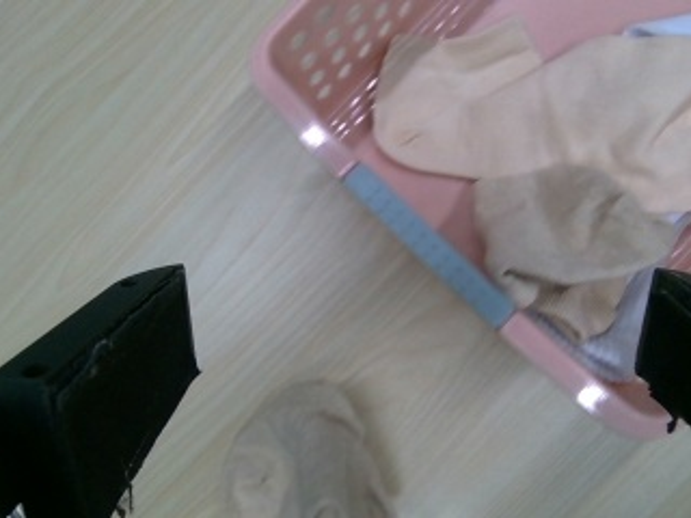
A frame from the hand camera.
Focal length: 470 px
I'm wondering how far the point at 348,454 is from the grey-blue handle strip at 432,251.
about 125mm
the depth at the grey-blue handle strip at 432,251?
about 169mm
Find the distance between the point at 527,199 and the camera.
about 219mm
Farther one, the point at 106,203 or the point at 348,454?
the point at 106,203
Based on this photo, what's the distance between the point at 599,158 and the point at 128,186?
about 259mm
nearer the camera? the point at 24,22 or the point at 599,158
the point at 599,158
